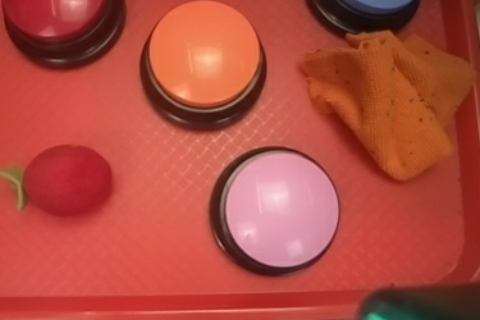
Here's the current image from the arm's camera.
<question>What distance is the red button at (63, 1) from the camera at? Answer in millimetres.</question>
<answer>Looks like 274mm.</answer>
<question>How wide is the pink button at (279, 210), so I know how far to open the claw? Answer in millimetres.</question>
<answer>Approximately 84mm.</answer>
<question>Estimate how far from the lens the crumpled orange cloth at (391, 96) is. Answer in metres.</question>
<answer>The depth is 0.272m.</answer>
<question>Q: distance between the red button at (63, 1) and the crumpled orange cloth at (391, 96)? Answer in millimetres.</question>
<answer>The distance is about 225mm.</answer>
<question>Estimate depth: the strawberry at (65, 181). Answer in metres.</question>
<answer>I'd say 0.256m.</answer>
